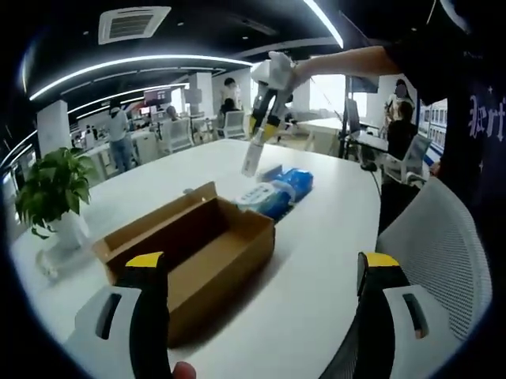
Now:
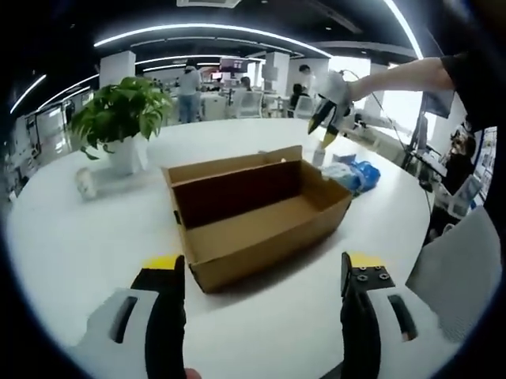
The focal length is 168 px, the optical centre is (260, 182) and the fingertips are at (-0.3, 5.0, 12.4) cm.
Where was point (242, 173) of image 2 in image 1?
[166, 228]
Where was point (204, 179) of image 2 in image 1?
[133, 246]
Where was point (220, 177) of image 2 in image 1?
[148, 237]
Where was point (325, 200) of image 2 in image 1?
[251, 231]
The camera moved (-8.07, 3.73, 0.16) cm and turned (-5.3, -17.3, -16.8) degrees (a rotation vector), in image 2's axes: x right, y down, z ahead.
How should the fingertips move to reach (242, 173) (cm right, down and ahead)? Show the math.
Same point in image 1: (166, 228)
Lens distortion: too large to triangulate
Estimated depth ~ 31.1 cm
Right of the camera = (x - centre x) * depth / focal length = (242 - 260) * 31.1 / 168 = -3.3 cm
Down from the camera = (y - centre y) * depth / focal length = (173 - 182) * 31.1 / 168 = -1.7 cm
Offset = (right, down, depth) - fingertips = (-3.3, -1.7, 31.1) - (-0.3, 5.0, 12.4) = (-3.0, -6.7, 18.7) cm
Between the fingers? no
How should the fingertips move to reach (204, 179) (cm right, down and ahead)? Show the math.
Same point in image 1: (133, 246)
Lens distortion: too large to triangulate
Estimated depth ~ 27.5 cm
Right of the camera ~ -9.5 cm
Down from the camera ~ -0.5 cm
Offset = (right, down, depth) - fingertips = (-9.5, -0.5, 27.5) - (-0.3, 5.0, 12.4) = (-9.2, -5.5, 15.1) cm
Between the fingers? no
